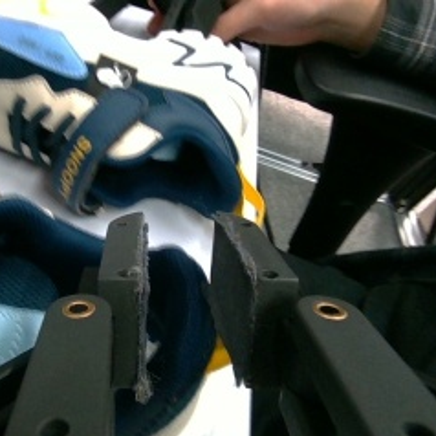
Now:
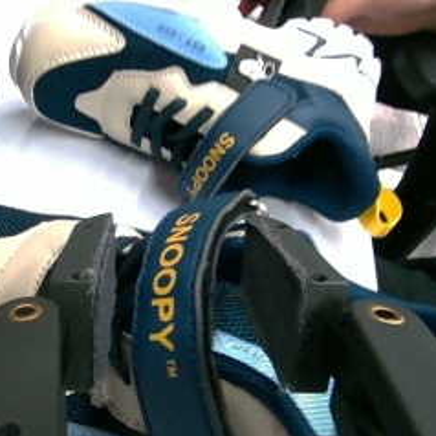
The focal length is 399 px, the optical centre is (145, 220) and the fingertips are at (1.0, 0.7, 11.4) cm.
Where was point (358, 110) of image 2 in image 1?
[222, 114]
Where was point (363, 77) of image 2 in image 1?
[233, 84]
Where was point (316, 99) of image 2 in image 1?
[173, 104]
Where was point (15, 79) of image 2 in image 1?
out of view
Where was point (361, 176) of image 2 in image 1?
[225, 174]
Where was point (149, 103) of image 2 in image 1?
[18, 111]
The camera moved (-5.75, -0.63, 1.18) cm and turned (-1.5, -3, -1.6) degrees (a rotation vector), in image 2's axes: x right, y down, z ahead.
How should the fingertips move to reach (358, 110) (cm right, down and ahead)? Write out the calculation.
Match in image 1: (222, 114)
Lens distortion: small
With the camera's turn undone = (222, 114) rotated by (1.5, 3, 1.6) degrees = (248, 104)
Disparity in x = 248 - 358 = -110 px
Pixels from centre = 248 - 145 = 103 px
Depth = (focal length * move right - pixels from centre * move ahead) / disparity = (399 * (-5.75) - 103 * 1.18) / (-110) = (-2294.25 - 121.54) / (-110) = -2415.79 / (-110) = 22.0 cm
Right of the camera = (x - centre x) * depth / focal length = (358 - 145) * 22.0 / 399 = 11.7 cm
Down from the camera = (y - centre y) * depth / focal length = (110 - 220) * 22.0 / 399 = -6.1 cm
From the fingertips = (right, down, depth) - fingertips = (11.7, -6.1, 22.0) - (1.0, 0.7, 11.4) = (10.7, -6.8, 10.6) cm
Would closing now pinch that exact spot? no
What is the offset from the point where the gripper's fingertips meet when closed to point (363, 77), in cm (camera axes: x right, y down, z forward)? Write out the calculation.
Match in image 1: (233, 84)
Lens distortion: small
With the camera's turn undone = (233, 84) rotated by (1.5, 3, 1.6) degrees = (260, 73)
Disparity in x = 260 - 363 = -103 px
Pixels from centre = 260 - 145 = 115 px
Depth = (focal length * move right - pixels from centre * move ahead) / disparity = (399 * (-5.75) - 115 * 1.18) / (-103) = (-2294.25 - 135.7) / (-103) = -2429.95 / (-103) = 23.6 cm
Right of the camera ≈ 13.1 cm
Down from the camera ≈ -8.5 cm
From the fingertips = (right, down, depth) - fingertips = (13.1, -8.5, 23.6) - (1.0, 0.7, 11.4) = (12.1, -9.2, 12.2) cm
Would closing now pinch that exact spot? no
